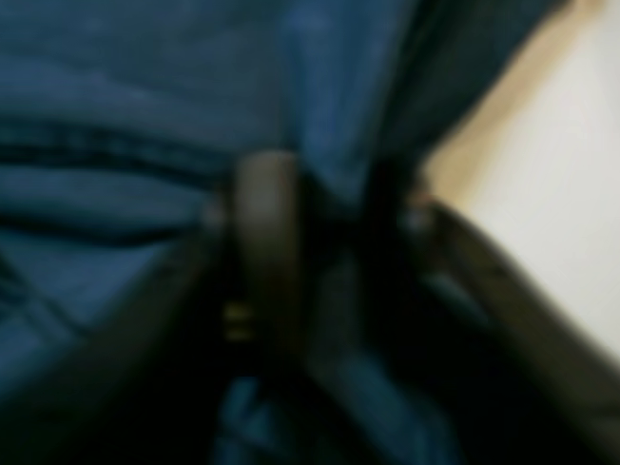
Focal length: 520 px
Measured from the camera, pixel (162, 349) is 7 centimetres away.
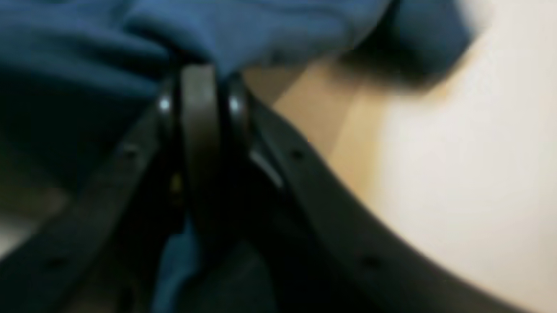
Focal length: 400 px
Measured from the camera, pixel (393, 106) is 23 centimetres away.
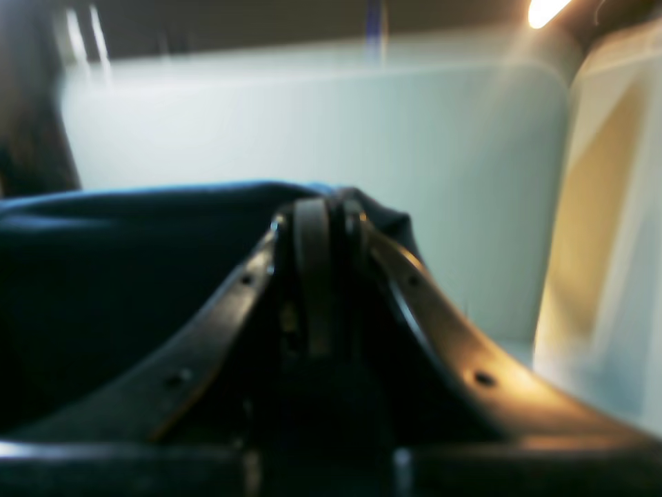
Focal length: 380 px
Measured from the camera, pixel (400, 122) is 51 centimetres away.
